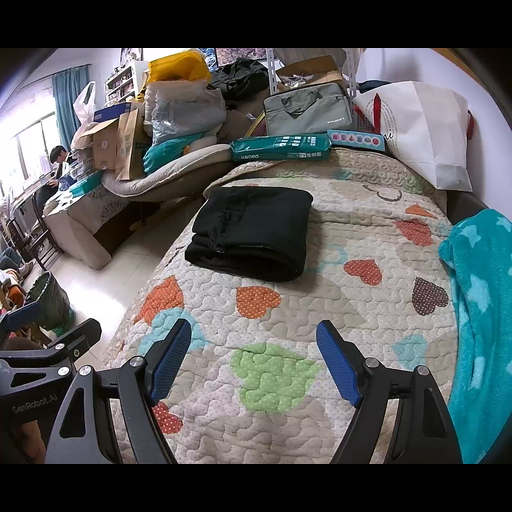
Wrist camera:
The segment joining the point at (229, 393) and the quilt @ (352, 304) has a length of 190 mm.
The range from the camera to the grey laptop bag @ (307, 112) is 601 mm.
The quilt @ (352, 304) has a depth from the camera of 240 mm.
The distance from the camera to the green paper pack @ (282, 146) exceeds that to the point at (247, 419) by 370 mm.
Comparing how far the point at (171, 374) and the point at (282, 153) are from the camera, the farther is the point at (282, 153).
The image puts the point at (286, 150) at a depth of 522 mm.
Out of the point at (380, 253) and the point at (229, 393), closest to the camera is the point at (229, 393).
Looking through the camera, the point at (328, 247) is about 321 mm away.
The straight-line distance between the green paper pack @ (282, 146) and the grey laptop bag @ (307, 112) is 312 mm.
